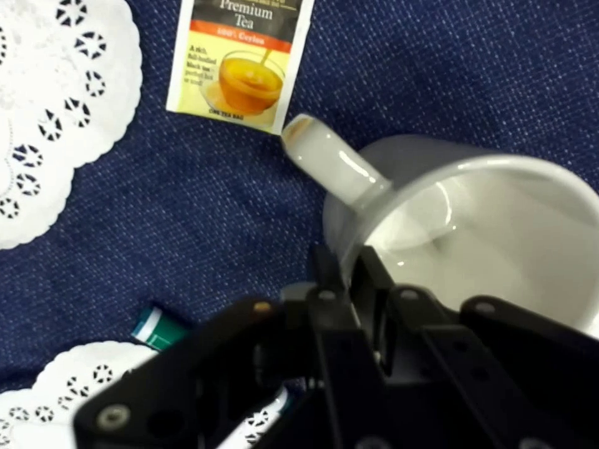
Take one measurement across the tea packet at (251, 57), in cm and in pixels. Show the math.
Actual span ≈ 5.8 cm
Opposite edges: (176, 43), (298, 67)
Span in pixels = sqrt((298 - 176)^2 + (67 - 43)^2) = 124 px
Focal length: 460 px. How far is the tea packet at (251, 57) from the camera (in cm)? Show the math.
Depth = focal length * actual span / span in pixels = 460 * 5.8 / 124 = 21.5 cm
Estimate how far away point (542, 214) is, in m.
0.167
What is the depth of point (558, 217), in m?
0.161
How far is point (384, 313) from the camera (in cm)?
12.9
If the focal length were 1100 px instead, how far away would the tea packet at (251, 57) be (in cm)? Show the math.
Depth = focal length * actual span / span in pixels = 1100 * 5.8 / 124 = 51.5 cm
